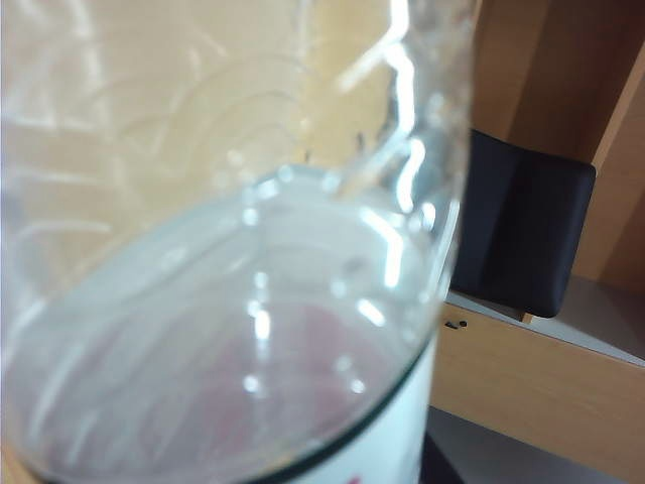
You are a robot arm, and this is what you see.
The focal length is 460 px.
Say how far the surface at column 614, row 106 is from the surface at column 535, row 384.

around 34.2 in

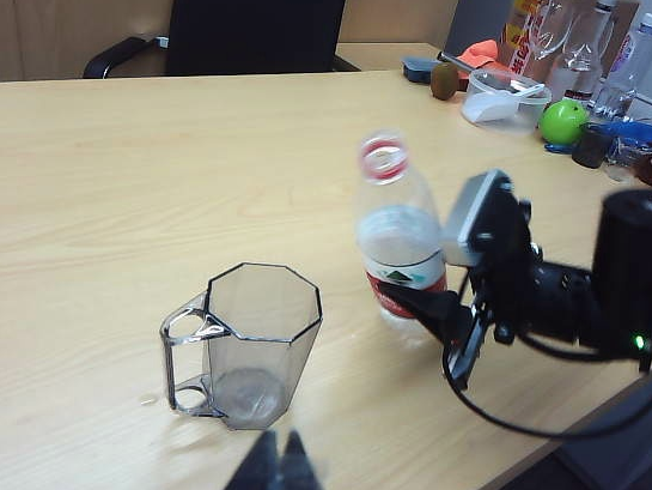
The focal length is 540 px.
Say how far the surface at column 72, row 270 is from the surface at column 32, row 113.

around 13.3 in

